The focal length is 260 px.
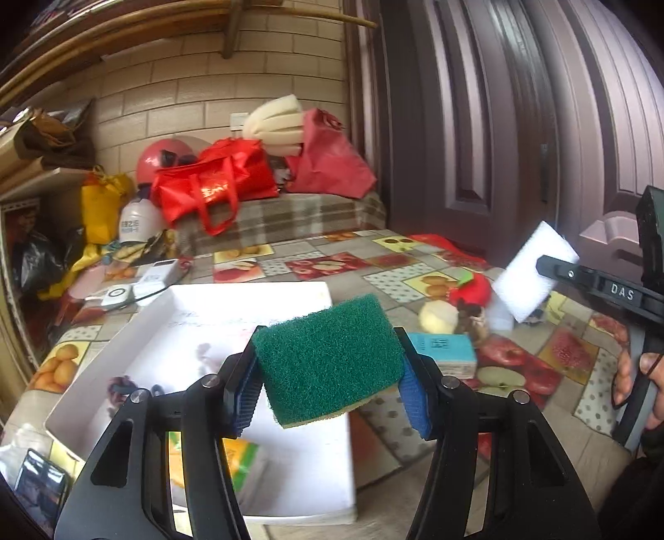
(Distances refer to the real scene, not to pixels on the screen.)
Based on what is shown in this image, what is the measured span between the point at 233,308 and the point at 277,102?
2.468 feet

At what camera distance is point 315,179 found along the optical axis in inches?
32.06

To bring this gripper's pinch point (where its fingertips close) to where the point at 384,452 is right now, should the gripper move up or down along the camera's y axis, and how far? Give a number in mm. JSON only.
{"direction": "down", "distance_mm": 100}

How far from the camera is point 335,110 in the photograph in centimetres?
108.0

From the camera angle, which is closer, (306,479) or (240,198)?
(306,479)

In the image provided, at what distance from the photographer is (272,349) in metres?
0.093

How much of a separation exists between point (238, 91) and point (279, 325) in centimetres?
119.8

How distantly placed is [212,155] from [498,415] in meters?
0.887

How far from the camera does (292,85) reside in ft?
3.158

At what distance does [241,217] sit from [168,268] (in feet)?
1.190

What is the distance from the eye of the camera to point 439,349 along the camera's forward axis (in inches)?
8.84

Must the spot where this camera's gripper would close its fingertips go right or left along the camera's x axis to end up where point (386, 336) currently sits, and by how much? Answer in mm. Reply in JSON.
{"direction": "right", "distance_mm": 24}

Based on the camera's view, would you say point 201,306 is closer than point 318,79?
Yes

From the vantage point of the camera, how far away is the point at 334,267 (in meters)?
0.528

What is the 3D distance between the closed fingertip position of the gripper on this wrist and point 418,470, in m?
0.125

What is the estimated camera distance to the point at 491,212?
0.692 metres

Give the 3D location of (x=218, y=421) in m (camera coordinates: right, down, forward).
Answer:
(-0.033, 0.045, 0.062)

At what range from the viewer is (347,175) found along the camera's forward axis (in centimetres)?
80.7

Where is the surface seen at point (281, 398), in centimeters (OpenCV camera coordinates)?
(-1.7, 4.7, 8.5)

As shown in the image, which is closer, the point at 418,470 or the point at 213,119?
the point at 418,470

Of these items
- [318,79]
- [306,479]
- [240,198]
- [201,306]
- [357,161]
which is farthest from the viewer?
[318,79]

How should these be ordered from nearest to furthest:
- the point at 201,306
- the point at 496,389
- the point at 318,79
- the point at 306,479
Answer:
the point at 306,479, the point at 496,389, the point at 201,306, the point at 318,79

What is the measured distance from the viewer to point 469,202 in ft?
2.552

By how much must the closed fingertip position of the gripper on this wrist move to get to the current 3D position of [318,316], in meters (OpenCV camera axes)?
(-0.004, -0.017, -0.029)

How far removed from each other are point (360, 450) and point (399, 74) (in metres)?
1.130

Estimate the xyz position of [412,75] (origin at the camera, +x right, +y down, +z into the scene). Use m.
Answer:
(0.349, -0.811, 0.785)

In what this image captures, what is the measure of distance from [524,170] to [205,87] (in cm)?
121.8
